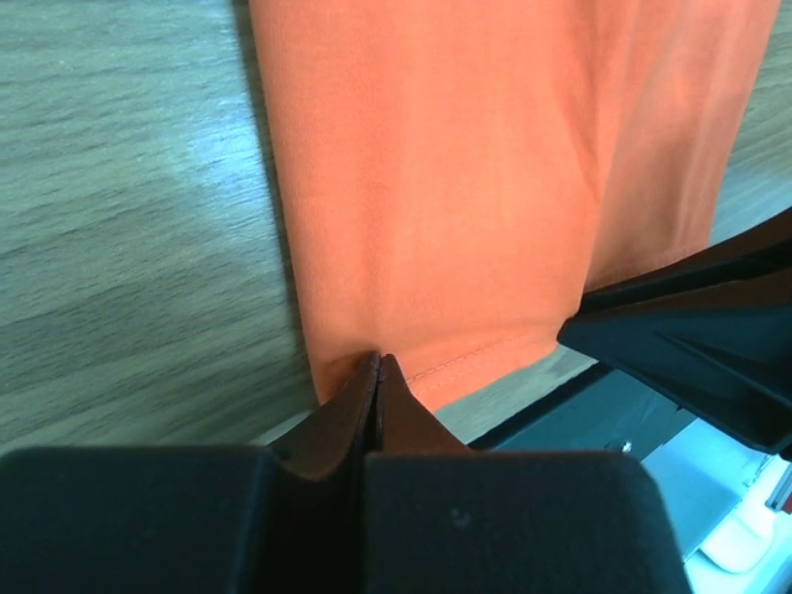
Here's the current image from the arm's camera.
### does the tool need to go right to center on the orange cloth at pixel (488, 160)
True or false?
true

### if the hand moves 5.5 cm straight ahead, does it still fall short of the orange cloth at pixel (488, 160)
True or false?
false

